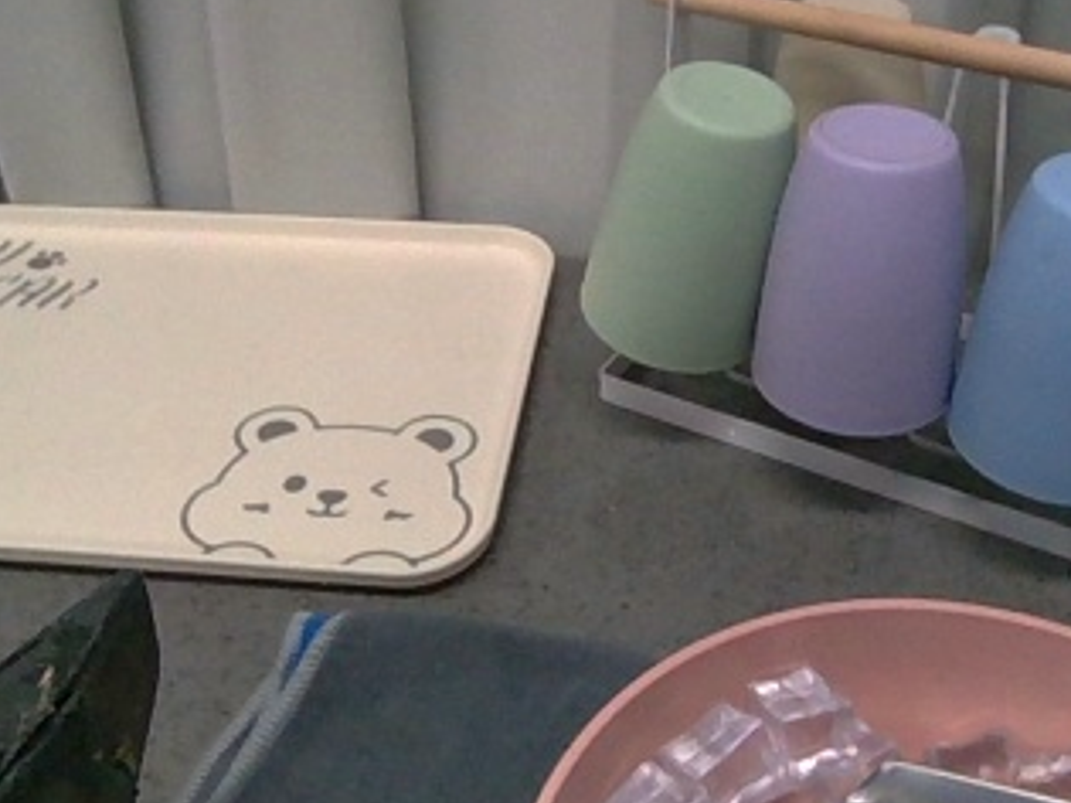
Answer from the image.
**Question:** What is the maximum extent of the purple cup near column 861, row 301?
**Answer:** 12.1 cm

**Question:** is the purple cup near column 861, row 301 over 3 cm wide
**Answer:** Yes

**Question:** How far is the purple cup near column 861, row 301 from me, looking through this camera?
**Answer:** 47.8 cm

